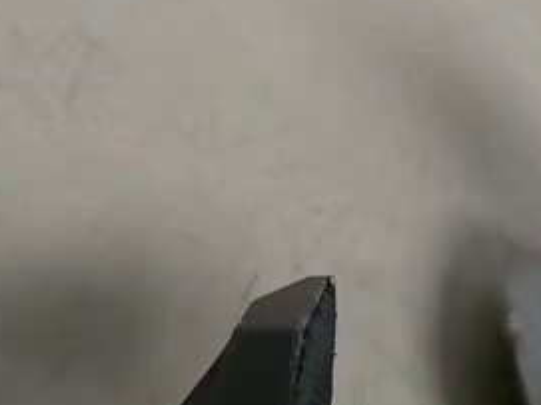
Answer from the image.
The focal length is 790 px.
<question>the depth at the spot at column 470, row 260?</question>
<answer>Somewhere near 20.8 cm.</answer>
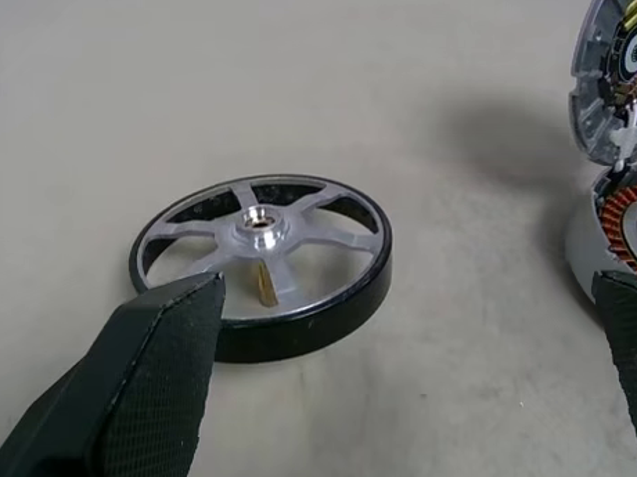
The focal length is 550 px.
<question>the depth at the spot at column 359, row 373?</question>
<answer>Somewhere near 16.5 cm.</answer>
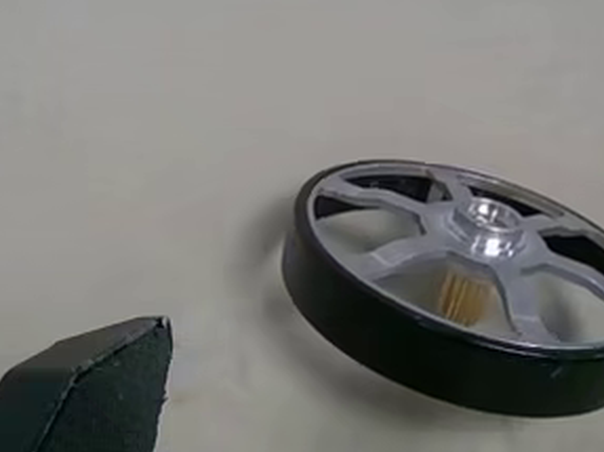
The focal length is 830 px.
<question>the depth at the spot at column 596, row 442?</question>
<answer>Somewhere near 17.1 cm.</answer>
